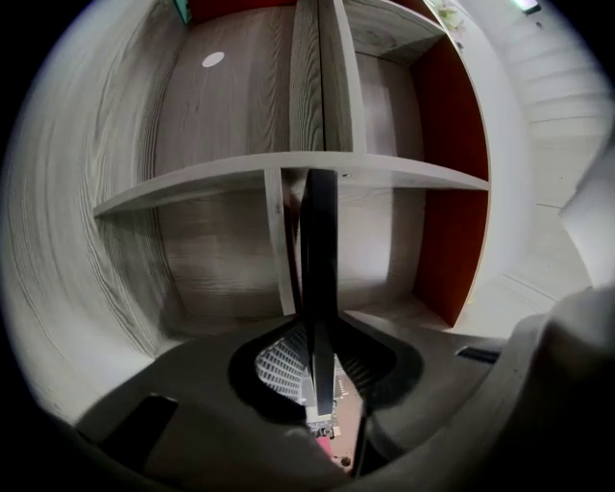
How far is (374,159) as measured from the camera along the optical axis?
94mm

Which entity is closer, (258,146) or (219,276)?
(258,146)

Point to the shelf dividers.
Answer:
[318, 86]

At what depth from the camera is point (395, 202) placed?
9.14 inches

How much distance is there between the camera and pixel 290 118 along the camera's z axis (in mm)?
174

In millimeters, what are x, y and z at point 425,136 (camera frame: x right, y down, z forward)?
(227, -214, 201)

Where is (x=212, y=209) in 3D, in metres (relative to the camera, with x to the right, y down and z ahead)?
(-0.163, -0.060, 0.211)

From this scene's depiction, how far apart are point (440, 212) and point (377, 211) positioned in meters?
0.131

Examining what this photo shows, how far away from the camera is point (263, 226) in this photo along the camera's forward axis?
0.729 ft

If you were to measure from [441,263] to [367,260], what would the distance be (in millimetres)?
151

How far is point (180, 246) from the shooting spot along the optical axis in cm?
21.9

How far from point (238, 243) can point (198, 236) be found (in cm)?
8.1

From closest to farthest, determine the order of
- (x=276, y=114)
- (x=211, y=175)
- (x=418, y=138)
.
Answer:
(x=211, y=175)
(x=276, y=114)
(x=418, y=138)

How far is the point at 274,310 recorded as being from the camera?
26.1cm

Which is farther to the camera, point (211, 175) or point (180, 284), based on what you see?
point (180, 284)

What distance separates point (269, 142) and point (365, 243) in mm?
223

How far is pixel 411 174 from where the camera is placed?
102 millimetres

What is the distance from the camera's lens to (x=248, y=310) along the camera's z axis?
25.8 cm
